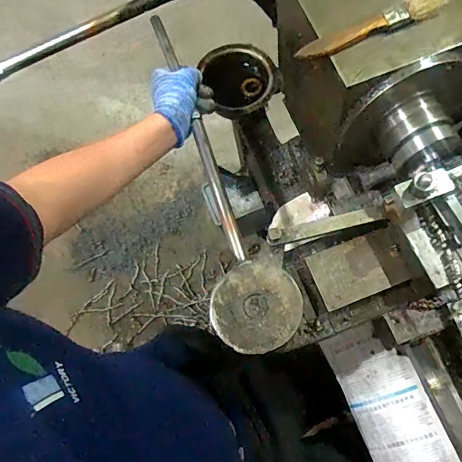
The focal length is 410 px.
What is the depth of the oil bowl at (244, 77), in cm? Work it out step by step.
Edge pixels: (224, 45), (254, 112)
Real size ≈ 12.3 cm
Size in pixels = sqrt((254 - 224)^2 + (112 - 45)^2) = 73 px
Distance from the camera = focal length * real size / size in pixels = 410 * 12.3 / 73 = 69.1 cm
